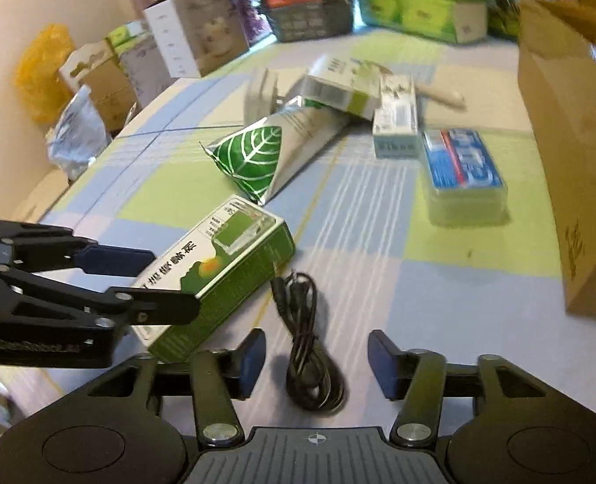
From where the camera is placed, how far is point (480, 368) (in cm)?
7.6

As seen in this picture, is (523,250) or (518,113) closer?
(523,250)

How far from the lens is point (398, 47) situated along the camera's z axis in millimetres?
460

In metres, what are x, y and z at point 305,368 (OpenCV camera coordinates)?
(0.003, 0.062, 0.154)

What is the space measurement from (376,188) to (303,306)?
12.4cm

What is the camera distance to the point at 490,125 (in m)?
0.276

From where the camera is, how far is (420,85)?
0.327m

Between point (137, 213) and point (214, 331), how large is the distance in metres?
0.185

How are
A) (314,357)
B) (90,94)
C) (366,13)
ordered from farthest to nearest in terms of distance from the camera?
1. (90,94)
2. (366,13)
3. (314,357)

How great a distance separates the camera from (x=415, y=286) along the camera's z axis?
18.6cm

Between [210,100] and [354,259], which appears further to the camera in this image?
[210,100]

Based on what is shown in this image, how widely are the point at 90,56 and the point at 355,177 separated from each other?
1596 millimetres

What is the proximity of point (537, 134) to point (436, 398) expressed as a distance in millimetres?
296

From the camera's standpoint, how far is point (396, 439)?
5.3cm

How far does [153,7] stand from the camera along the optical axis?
0.476m

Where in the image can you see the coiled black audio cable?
(313,363)

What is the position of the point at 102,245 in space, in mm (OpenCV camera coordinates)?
(-125, 1, 186)

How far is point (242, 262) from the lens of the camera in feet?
0.637
